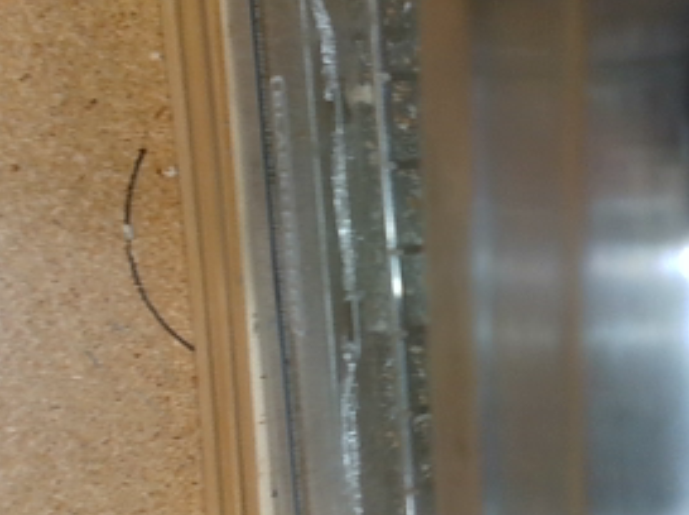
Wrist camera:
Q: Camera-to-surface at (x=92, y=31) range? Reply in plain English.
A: 10.1 inches, roughly.
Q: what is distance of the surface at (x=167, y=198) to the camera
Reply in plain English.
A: Estimated at 10.8 inches.
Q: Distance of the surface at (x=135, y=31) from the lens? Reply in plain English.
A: Its depth is about 10.4 inches.
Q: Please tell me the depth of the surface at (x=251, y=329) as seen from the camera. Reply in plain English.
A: It's 8.8 inches away.
